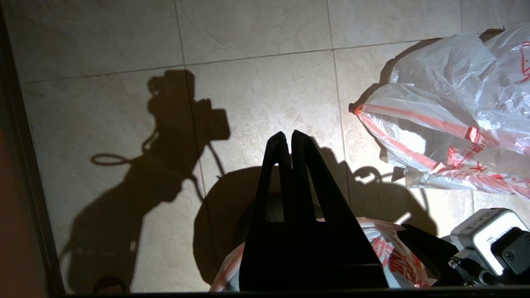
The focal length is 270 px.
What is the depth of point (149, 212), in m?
0.546
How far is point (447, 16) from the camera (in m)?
0.606
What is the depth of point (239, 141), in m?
0.557
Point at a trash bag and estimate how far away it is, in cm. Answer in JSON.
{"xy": [446, 116], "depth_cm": 43.3}
